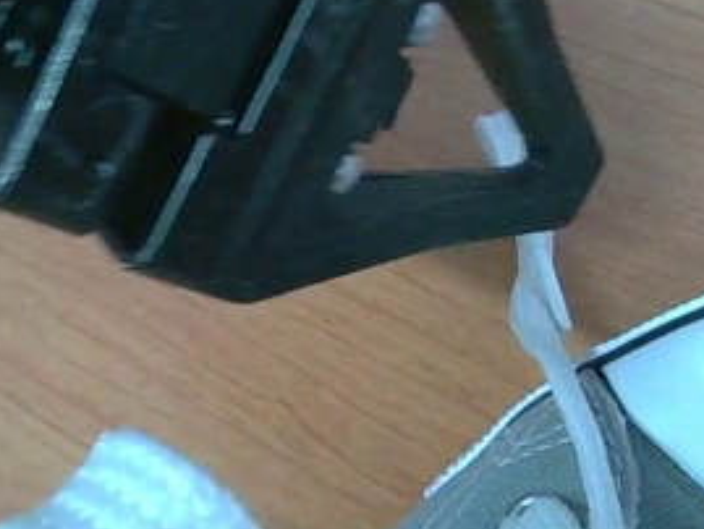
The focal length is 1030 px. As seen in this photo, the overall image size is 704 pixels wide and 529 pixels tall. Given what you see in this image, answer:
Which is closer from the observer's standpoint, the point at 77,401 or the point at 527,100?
the point at 527,100

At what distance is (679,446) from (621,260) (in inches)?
2.86

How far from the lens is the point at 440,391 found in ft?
0.688

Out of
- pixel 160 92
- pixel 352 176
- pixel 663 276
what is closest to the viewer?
pixel 160 92

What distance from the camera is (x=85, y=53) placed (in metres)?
0.105

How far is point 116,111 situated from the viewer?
0.362 ft

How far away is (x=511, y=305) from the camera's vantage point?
0.702ft

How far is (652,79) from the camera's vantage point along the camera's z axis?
0.241 metres

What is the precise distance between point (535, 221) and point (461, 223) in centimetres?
1.9

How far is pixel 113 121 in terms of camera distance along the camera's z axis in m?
0.111

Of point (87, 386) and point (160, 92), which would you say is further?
point (87, 386)

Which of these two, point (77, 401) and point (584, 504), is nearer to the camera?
point (584, 504)

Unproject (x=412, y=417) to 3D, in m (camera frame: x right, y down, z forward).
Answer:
(0.012, 0.031, 0.208)

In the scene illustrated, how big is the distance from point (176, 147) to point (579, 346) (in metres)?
0.116

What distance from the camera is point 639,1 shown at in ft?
0.833

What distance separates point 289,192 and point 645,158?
0.126 m

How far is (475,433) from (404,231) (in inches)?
2.65

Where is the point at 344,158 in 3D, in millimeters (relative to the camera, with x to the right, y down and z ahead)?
(-1, -14, 133)

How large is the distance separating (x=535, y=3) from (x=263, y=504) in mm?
111

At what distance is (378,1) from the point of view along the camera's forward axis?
0.121 meters

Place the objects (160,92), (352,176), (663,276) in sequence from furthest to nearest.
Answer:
(663,276)
(352,176)
(160,92)

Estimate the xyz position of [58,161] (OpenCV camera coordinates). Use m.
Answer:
(-0.032, -0.011, 0.109)

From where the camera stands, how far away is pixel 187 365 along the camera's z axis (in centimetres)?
22.6
